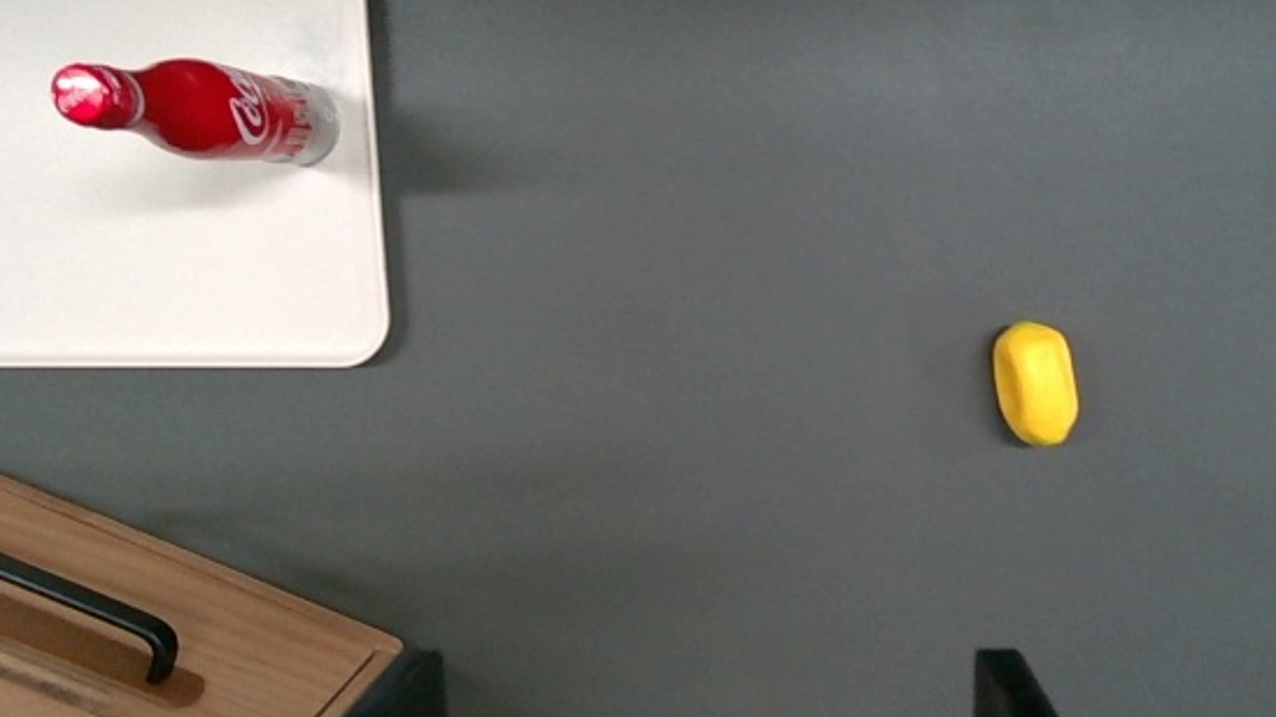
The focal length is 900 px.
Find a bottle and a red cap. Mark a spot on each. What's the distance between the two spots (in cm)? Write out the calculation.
Bottle: at (199, 108), depth ≈ 44.1 cm
Red cap: at (96, 96), depth ≈ 39.7 cm
Offset across the image ≈ 2.0 cm
Depth offset = 44.1 - 39.7 = 4.4 cm
Total distance = √(offset across the image² + depth offset²) = √(2.0² + 4.4²) = 4.8 cm
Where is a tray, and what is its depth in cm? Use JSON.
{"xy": [147, 254], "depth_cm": 58.9}
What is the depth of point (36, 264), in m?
0.591
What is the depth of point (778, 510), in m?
0.623
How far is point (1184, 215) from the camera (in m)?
0.586
